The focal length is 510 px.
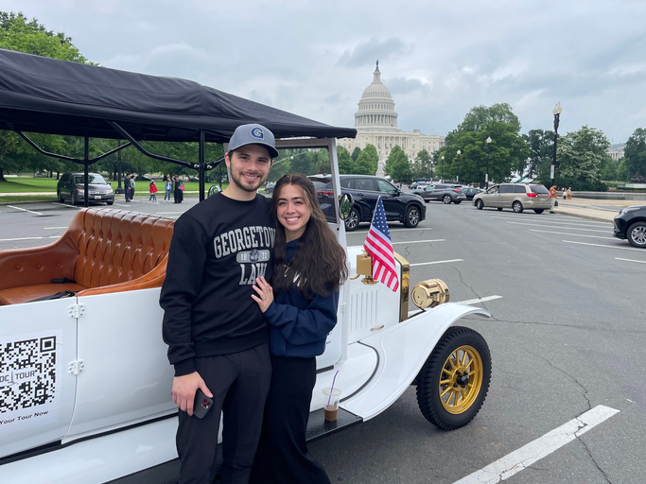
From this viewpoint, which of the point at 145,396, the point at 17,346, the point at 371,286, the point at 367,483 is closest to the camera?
the point at 17,346

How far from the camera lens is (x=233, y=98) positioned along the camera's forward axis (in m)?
2.92

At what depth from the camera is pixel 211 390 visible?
84.0 inches

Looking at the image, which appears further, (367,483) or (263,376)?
(367,483)

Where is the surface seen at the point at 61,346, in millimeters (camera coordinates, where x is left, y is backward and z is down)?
(1129, -2184, 450)

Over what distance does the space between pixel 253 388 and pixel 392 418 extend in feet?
6.51

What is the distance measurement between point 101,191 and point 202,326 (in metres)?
11.0

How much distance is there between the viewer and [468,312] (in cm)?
366

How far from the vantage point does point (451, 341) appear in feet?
11.5

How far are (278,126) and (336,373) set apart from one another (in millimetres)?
1609

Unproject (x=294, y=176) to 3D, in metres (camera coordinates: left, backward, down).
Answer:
(0.13, -2.40, -0.31)

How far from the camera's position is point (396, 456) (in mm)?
3337

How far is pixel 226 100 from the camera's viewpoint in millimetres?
2829

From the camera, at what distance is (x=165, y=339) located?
80.6 inches

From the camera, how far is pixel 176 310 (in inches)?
80.1

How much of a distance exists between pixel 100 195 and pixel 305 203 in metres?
9.26

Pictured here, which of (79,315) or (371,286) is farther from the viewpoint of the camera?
(371,286)

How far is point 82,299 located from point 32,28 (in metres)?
35.4

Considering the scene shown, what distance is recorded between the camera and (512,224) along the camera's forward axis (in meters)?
19.8

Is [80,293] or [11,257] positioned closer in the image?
[80,293]

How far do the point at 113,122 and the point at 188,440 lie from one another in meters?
1.82

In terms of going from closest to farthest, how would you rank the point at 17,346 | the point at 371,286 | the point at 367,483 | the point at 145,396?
the point at 17,346 → the point at 145,396 → the point at 367,483 → the point at 371,286

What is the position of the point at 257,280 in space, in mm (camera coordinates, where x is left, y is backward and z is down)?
(281, -2185, 165)
